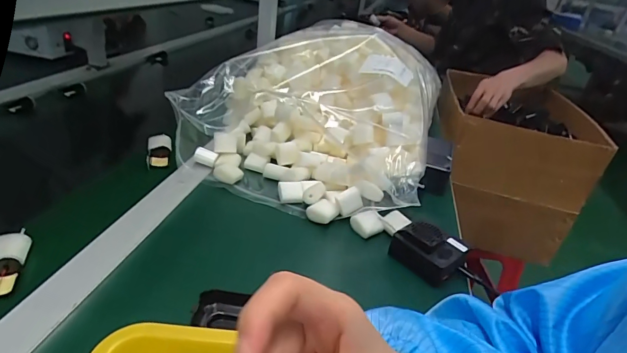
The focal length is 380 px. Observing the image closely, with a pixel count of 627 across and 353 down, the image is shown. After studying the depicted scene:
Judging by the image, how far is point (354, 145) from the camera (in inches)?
26.09

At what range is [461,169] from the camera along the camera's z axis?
32.58 inches

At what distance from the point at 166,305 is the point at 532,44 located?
3.981ft

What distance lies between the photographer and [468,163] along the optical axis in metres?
0.819

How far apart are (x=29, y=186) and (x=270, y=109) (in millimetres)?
901

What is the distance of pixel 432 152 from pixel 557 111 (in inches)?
24.00

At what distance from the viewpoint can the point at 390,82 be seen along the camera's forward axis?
62.5 centimetres

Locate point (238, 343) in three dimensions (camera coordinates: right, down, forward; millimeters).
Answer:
(-29, 64, 145)

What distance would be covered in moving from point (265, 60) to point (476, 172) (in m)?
0.507

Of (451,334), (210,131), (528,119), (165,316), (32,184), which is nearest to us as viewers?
(451,334)

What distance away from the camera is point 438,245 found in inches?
18.31

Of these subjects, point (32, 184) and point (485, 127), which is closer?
point (485, 127)

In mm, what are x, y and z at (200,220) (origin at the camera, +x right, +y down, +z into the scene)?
(-154, 60, 517)

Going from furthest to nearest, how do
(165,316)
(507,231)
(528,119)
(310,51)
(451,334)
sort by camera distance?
(528,119) > (507,231) > (310,51) > (165,316) > (451,334)

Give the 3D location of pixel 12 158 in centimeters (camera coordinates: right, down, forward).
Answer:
(-86.4, -5.2, 108.7)

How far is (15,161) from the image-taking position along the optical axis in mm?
1097

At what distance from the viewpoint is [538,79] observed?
3.543ft

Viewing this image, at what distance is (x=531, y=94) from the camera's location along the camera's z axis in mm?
1119

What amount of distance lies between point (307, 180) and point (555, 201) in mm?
590

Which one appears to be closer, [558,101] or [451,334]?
[451,334]

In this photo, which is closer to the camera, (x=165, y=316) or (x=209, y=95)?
(x=165, y=316)

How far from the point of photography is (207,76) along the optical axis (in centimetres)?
64.2

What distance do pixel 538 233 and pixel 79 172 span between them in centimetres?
132.0
